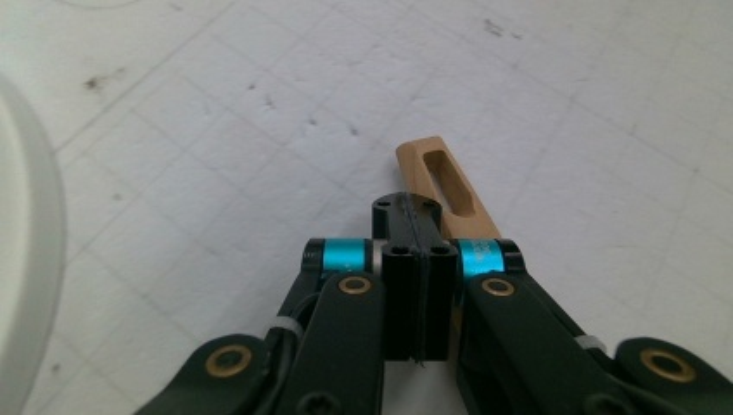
Q: What's the camera depth reading for the surface at (x=310, y=154)?
A. 12.3 cm B. 20.9 cm C. 35.7 cm
A: A
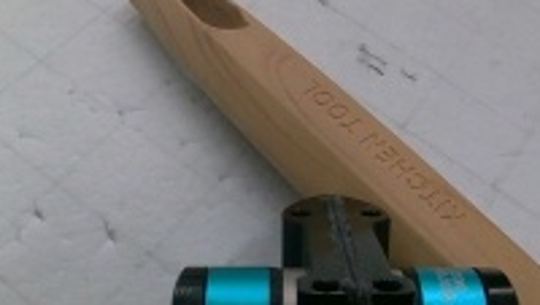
Q: What's the camera depth reading for the surface at (x=214, y=219)?
A. 5.6 cm B. 3.9 cm C. 11.6 cm D. 8.0 cm
A: C
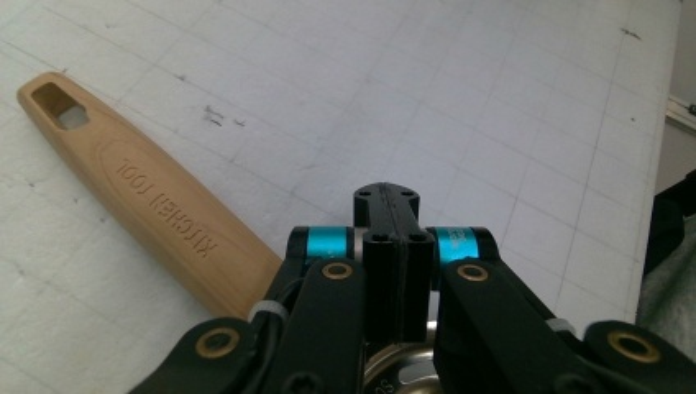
Q: What's the camera depth reading for the surface at (x=606, y=265)?
A. 12.7 cm B. 24.8 cm C. 48.5 cm D. 6.5 cm
A: A
